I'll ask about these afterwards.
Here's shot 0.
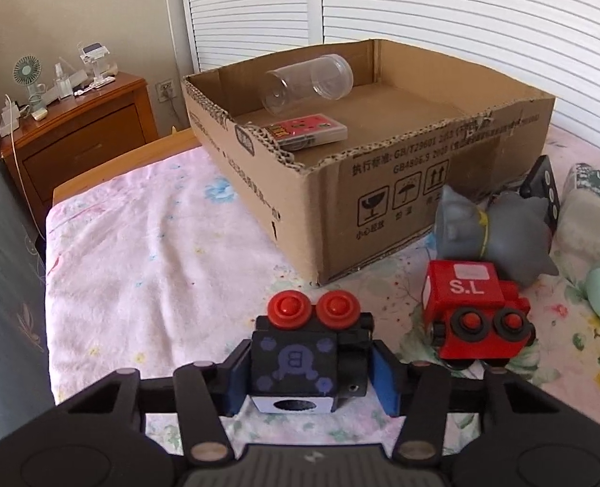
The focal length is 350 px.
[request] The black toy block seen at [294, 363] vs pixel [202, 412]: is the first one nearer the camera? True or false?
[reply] false
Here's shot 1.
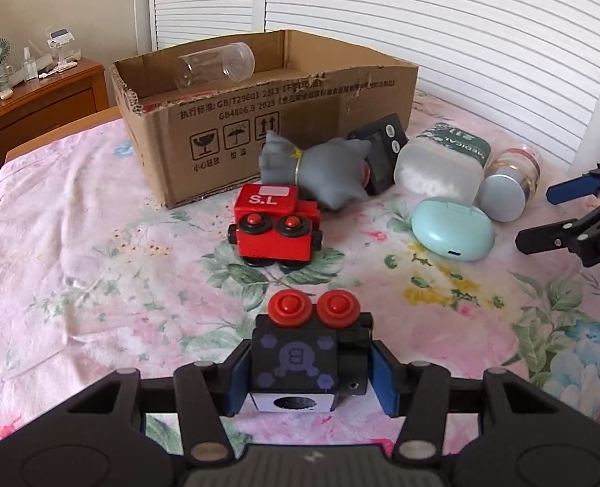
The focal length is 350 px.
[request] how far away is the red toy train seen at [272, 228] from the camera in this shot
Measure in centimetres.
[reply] ~19.2 centimeters
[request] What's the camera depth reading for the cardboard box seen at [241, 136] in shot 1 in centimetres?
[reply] ~23.7 centimeters
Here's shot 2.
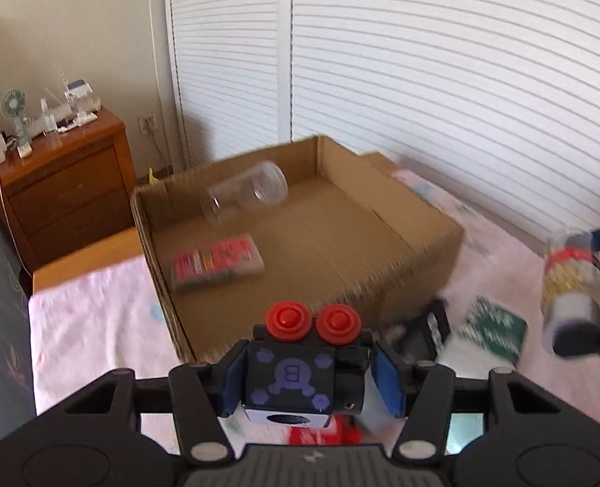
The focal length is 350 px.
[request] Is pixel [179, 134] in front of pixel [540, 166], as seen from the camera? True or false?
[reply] false
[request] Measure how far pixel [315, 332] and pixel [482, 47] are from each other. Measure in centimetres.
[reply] ~51.6 centimeters
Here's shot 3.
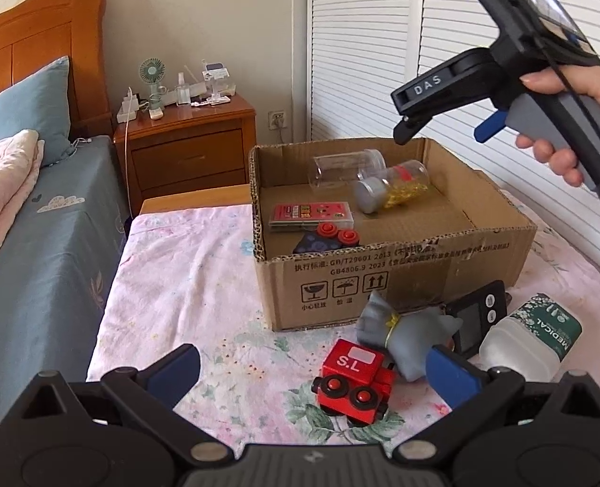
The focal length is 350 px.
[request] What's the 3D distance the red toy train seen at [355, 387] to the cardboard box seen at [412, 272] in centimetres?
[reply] ~10.3 centimeters
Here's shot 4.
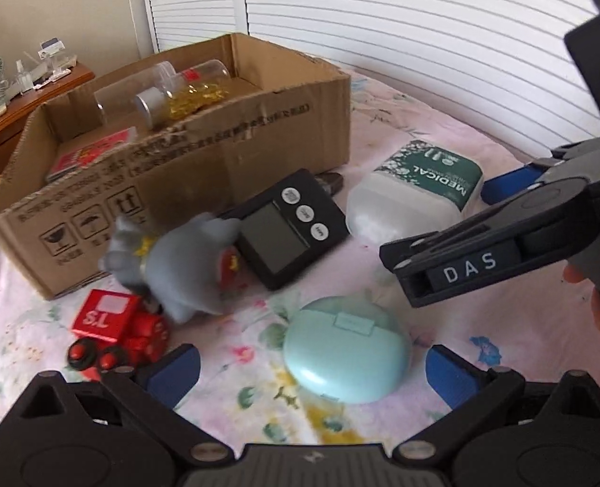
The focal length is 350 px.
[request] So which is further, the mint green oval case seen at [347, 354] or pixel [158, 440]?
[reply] the mint green oval case seen at [347, 354]
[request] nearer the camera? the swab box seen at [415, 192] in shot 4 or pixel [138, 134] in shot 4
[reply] the swab box seen at [415, 192] in shot 4
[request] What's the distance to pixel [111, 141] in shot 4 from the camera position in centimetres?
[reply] ~28.2 centimeters
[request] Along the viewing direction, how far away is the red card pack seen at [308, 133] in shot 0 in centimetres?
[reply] ~26.7 centimeters
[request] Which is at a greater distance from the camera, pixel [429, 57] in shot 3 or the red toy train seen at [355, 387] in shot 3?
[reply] pixel [429, 57] in shot 3
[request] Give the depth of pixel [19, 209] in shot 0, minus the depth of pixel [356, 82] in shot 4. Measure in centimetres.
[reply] 34.1 centimeters
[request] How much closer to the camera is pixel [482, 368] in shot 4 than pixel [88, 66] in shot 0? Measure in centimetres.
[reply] 77.6 centimeters
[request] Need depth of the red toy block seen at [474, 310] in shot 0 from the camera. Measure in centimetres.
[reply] ~14.1 centimeters
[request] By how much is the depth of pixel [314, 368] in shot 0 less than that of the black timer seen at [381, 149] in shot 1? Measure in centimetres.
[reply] 14.1 centimeters
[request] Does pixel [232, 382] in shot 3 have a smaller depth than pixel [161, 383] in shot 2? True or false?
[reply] false
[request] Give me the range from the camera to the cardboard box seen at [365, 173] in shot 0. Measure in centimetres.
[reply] ~15.7 centimeters
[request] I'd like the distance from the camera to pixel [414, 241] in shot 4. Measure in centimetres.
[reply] ~16.2 centimeters
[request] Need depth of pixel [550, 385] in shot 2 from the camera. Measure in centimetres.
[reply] ~24.0 centimeters
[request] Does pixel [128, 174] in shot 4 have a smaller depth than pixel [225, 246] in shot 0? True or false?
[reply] true
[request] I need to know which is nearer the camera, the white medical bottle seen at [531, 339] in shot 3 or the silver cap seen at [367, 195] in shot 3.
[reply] the white medical bottle
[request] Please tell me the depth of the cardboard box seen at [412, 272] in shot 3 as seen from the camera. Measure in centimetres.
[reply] ~26.9 centimeters
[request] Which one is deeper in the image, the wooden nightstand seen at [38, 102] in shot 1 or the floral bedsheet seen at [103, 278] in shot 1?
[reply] the wooden nightstand
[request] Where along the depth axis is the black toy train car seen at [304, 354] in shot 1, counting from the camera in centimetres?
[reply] ~12.9 centimeters
